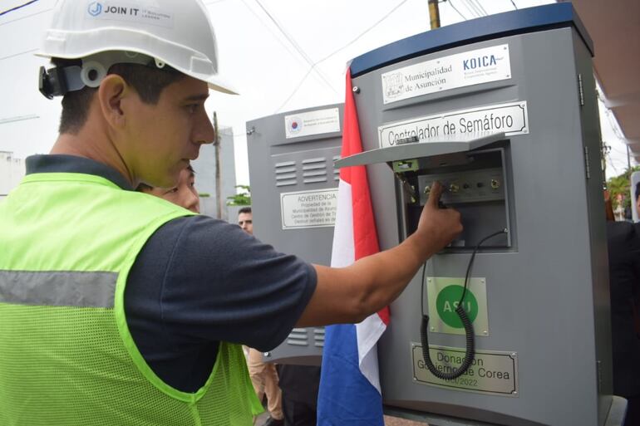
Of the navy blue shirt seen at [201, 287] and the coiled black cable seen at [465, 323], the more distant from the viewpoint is the coiled black cable.
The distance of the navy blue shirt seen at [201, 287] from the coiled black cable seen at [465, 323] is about 22.4 in.
